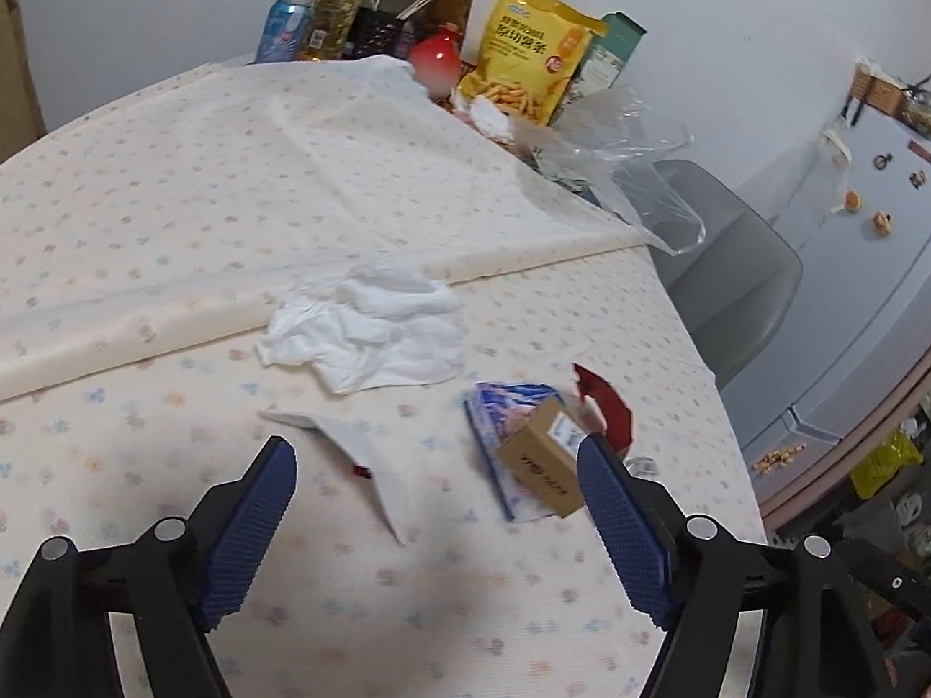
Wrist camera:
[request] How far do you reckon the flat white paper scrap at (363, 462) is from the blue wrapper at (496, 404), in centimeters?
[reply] 7.5 cm
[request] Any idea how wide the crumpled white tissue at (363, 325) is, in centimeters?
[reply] 6.1 cm
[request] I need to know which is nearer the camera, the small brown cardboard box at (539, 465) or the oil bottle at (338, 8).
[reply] the small brown cardboard box
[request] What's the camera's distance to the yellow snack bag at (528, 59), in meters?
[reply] 0.678 m
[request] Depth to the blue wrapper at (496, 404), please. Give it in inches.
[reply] 8.7 in
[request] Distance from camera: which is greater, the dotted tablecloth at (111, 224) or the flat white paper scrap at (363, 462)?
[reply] the dotted tablecloth
